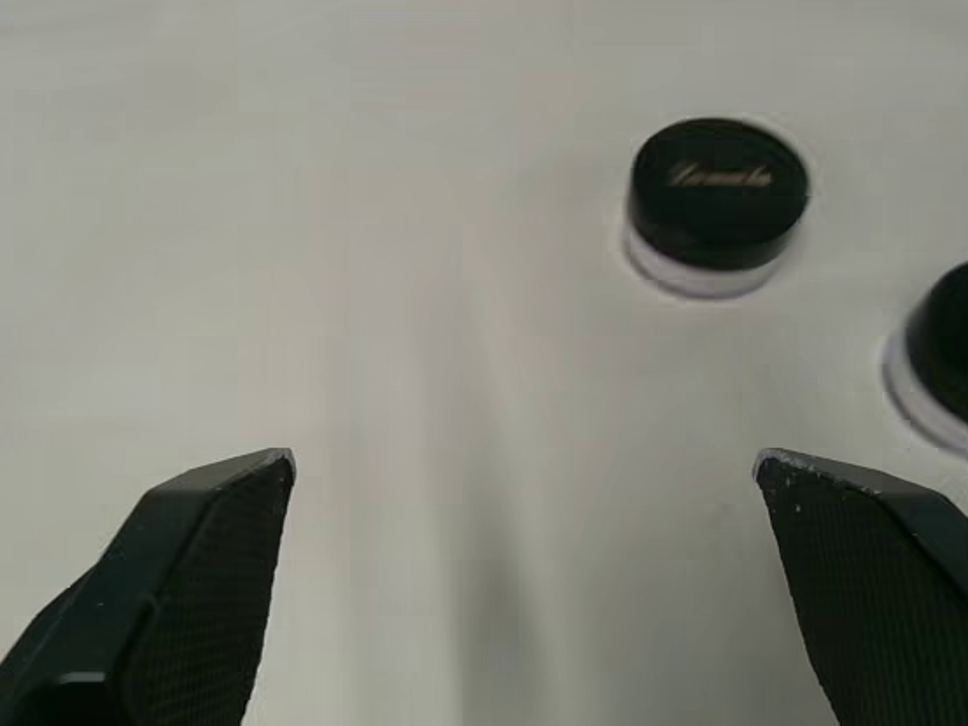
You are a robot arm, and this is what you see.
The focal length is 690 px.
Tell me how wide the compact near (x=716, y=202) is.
5.0 centimeters

